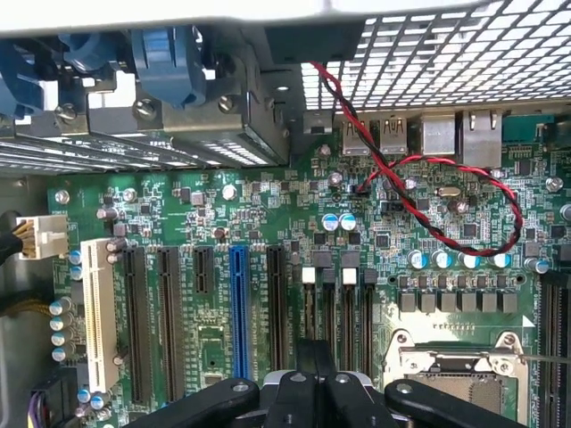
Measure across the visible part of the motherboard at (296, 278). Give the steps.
True size ≈ 27.5 cm
Edges: (54, 279), (539, 277)
Apparent size = √((539 - 54)² + (279 - 277)²) = 485 px
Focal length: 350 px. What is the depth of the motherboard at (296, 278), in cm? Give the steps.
Distance from the camera = focal length · true size / apparent size = 350 · 27.5 / 485 = 19.8 cm
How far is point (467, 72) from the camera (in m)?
0.108
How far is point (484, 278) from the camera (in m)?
0.186
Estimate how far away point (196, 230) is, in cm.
20.0
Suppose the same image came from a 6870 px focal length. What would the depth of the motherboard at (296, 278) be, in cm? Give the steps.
Distance from the camera = focal length · true size / apparent size = 6870 · 27.5 / 485 = 389.5 cm
